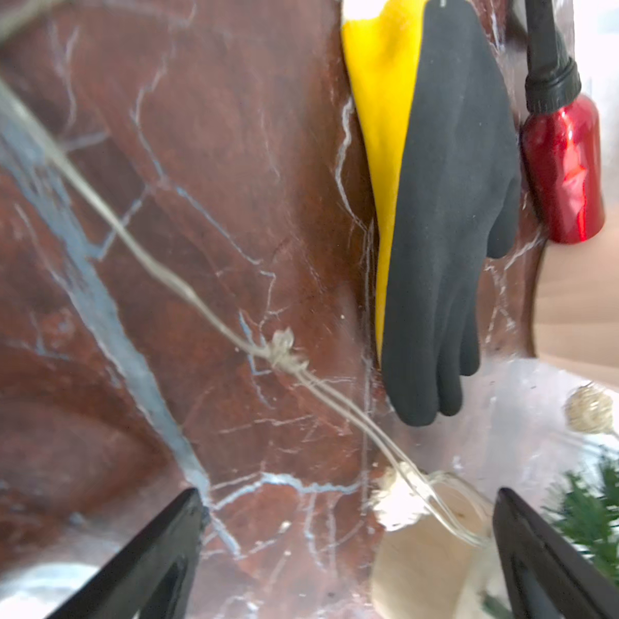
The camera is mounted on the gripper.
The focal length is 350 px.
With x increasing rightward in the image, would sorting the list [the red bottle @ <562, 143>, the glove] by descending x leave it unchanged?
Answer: Yes.
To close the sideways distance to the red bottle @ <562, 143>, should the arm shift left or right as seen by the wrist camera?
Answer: Right.
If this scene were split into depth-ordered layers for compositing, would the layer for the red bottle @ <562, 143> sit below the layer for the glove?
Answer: Yes.
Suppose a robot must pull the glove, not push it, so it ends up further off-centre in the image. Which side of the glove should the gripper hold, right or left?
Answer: Right.
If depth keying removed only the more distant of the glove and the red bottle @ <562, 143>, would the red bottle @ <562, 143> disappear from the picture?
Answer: Yes.
